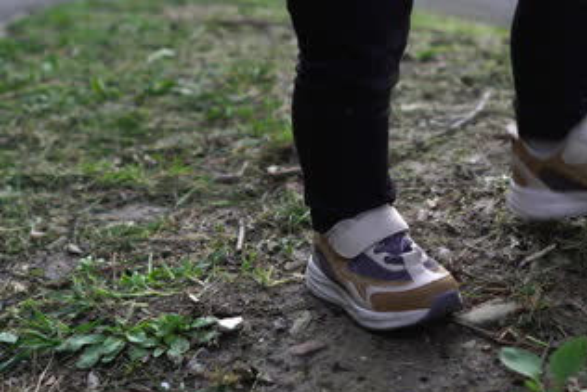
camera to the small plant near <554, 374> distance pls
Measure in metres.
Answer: 0.849m from the camera.
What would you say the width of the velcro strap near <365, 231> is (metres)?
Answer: Probably around 0.027m.
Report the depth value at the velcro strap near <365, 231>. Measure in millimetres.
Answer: I'd say 961mm.
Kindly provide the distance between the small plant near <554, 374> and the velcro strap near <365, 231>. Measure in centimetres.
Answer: That's roughly 20.5cm.
